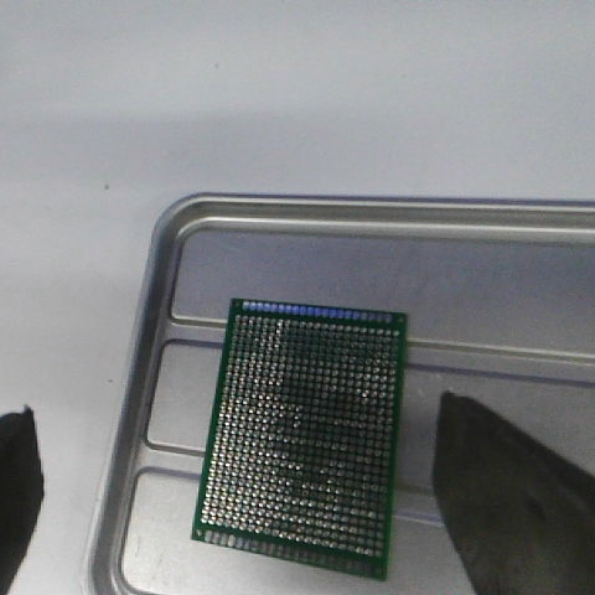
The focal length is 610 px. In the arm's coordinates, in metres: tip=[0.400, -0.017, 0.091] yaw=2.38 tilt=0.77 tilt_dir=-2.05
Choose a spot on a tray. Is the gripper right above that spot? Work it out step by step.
Tray: at (508, 288)
Spot straight below the gripper: (301, 474)
Error right in the image ≈ 0.068 m
Error up in the image ≈ 0.051 m
Image right, in the arm's axes = (cos(yaw), sin(yaw)) = (cos(2.38), sin(2.38)) = (-0.724, 0.690)
Image up, in the arm's axes = (-sin(yaw), cos(yaw)) = (-0.690, -0.724)
Move = error right × image right + error up × image up = 0.068 × (-0.724, 0.690) + 0.051 × (-0.690, -0.724) = (-0.084, 0.010) m
New position = tip + move = (0.400, -0.017) + (-0.084, 0.010) = (0.316, -0.007) m
Length of the move = √((-0.084)² + 0.010²) = 0.085 m
Lined up (within 0.02 m)? 0.085 ≥ 0.02, so no
